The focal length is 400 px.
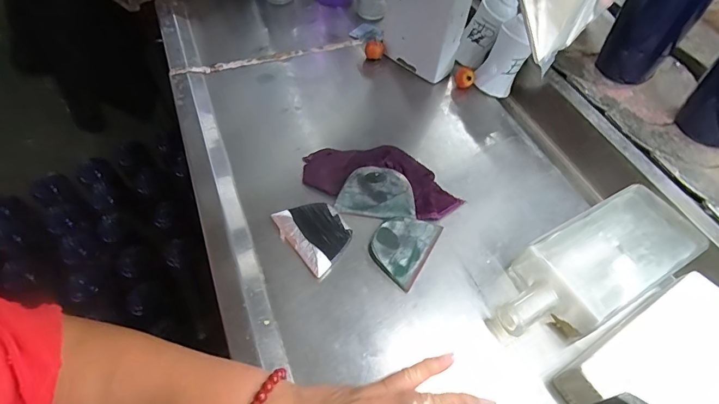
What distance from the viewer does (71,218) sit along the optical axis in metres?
0.932

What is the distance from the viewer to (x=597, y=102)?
52.3cm

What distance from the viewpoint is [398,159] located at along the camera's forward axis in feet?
1.511

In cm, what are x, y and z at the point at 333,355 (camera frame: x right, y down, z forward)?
(-2.2, 13.3, 34.5)

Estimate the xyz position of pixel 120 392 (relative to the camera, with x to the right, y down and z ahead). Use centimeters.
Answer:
(-16.8, 13.4, 27.9)

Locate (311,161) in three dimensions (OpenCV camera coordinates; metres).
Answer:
(-0.057, -0.048, 0.470)

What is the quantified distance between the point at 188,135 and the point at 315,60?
0.224 metres

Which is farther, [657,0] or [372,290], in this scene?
[657,0]

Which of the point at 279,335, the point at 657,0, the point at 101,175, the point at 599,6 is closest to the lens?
the point at 279,335

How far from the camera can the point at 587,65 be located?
56.8 cm

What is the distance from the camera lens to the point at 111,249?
34.53 inches

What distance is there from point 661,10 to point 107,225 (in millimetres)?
1082

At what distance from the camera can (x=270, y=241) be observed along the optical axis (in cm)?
41.5

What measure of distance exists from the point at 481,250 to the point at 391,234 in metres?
0.097

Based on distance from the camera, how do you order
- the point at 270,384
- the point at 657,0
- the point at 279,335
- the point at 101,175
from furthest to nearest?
the point at 101,175 > the point at 657,0 > the point at 279,335 > the point at 270,384

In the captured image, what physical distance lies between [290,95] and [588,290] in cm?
41.9

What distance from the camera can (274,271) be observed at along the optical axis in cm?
39.5

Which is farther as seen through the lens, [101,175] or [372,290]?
[101,175]

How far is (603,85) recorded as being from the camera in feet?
1.794

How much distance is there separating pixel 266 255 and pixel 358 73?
0.327 m

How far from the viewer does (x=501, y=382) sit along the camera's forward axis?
0.349 metres

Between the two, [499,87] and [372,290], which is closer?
[372,290]

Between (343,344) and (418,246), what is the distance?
0.410ft
